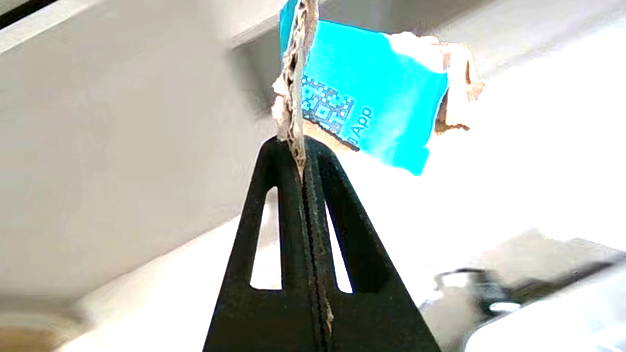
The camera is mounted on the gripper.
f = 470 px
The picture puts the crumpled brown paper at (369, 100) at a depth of 11 cm.
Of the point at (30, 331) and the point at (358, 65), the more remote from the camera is the point at (30, 331).
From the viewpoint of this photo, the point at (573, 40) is 84 cm away.
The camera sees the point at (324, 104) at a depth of 12 cm.
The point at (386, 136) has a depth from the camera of 11 cm.
